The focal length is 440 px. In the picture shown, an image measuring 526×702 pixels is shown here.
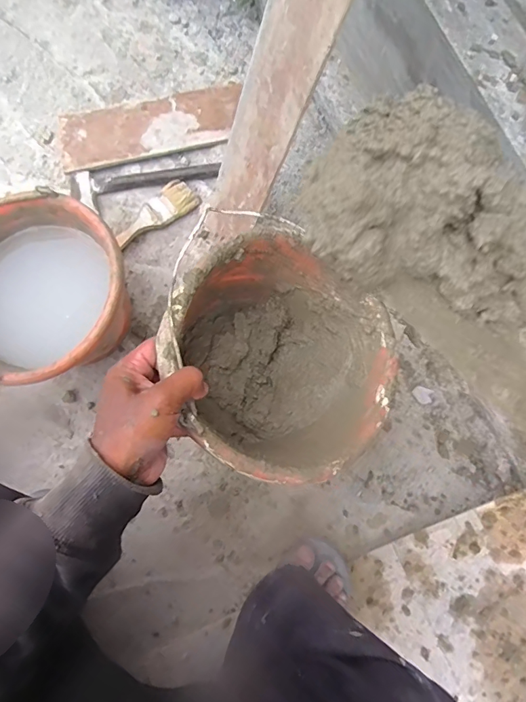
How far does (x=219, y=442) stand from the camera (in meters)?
0.362

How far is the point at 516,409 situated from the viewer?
0.495ft

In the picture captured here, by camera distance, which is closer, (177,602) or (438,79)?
(438,79)

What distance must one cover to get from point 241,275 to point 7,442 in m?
0.467

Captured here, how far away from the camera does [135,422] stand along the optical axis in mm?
306

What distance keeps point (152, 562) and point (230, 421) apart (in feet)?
0.930

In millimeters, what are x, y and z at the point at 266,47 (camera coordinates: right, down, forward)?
(4, -337, 487)

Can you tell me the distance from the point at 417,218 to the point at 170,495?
1.918 ft

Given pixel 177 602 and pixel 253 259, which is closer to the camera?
pixel 253 259

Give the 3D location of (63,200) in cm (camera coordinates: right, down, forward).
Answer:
(-25.2, -19.0, 55.2)

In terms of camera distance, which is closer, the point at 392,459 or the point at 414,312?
the point at 414,312

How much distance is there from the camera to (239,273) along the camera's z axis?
0.464 meters

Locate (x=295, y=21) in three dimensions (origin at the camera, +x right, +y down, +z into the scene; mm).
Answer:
(34, -338, 448)

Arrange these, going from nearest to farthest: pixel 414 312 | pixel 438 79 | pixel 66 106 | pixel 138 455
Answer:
pixel 414 312 → pixel 138 455 → pixel 438 79 → pixel 66 106

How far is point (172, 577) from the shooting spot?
2.033 feet

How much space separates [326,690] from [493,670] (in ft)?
1.269

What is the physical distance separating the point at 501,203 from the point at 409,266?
35 mm

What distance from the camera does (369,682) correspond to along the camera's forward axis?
0.909 feet

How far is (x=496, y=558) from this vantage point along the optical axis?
0.573 m

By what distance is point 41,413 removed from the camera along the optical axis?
0.668 metres

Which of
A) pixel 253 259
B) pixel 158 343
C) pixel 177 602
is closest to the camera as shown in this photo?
pixel 158 343

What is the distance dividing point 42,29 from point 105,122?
0.274 metres

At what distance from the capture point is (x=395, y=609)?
1.911ft
